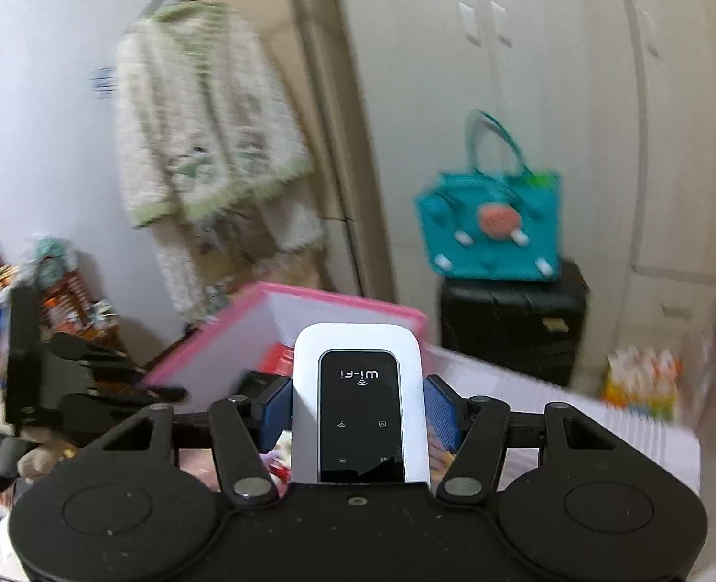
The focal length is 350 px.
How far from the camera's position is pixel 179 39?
71.6cm

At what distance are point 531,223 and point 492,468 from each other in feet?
2.305

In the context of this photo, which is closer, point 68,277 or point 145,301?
point 68,277

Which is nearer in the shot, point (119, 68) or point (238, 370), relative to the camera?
point (238, 370)

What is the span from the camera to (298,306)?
0.407 m

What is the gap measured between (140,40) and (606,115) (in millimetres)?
1166

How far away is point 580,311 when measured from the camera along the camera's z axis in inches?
25.70

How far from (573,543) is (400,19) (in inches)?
37.82

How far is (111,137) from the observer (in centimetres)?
105.2

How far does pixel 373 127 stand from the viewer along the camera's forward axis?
2.919 ft

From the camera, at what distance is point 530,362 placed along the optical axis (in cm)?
75.7

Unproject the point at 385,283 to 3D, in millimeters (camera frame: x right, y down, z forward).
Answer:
(110, -28, 1403)

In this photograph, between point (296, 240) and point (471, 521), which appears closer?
point (471, 521)

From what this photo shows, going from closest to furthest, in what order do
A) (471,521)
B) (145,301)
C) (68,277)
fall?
(471,521), (68,277), (145,301)

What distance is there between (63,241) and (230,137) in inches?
31.52

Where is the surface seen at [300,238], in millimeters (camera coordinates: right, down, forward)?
(-202, -186, 1252)

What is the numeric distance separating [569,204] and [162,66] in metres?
1.104

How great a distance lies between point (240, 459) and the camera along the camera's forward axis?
0.064m

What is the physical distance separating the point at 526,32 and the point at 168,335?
5.877 ft

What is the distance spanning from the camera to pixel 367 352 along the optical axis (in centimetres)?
14.0

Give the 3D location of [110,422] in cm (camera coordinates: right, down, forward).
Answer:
(-19.6, 10.2, 21.7)

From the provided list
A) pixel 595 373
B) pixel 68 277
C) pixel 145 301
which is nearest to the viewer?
pixel 595 373

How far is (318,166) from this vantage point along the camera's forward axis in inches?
45.83
